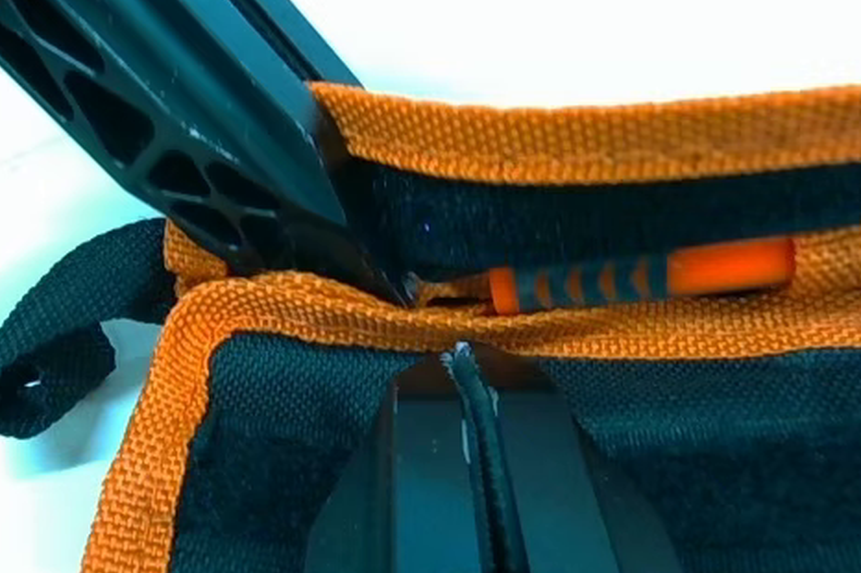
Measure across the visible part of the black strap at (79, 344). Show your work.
Physical size ≈ 1.7 cm
Edges: (28, 293), (107, 373)
Size in pixels = √((107 − 28)² + (373 − 293)²) = 112 px
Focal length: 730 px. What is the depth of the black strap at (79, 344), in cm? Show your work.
Distance = focal length × physical size / size in pixels = 730 × 1.7 / 112 = 11.1 cm
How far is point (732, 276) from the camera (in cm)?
9.8
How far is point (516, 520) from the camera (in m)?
0.062
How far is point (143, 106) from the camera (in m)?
0.090
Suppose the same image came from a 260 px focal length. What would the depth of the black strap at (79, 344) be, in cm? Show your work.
Distance = focal length × physical size / size in pixels = 260 × 1.7 / 112 = 3.9 cm
